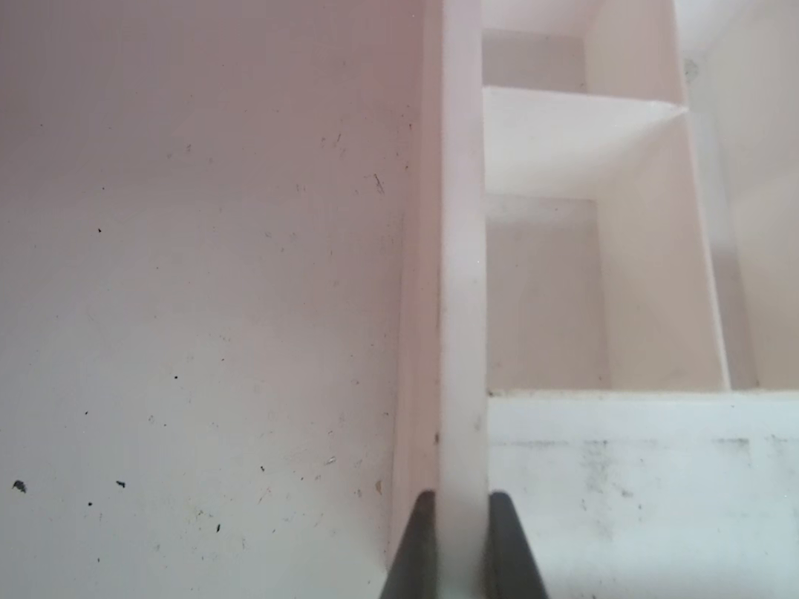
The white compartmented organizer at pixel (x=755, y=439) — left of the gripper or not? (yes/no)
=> No
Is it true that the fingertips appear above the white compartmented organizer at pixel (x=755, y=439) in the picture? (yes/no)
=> No
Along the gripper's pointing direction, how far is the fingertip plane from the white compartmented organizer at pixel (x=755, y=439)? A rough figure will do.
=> 5 cm
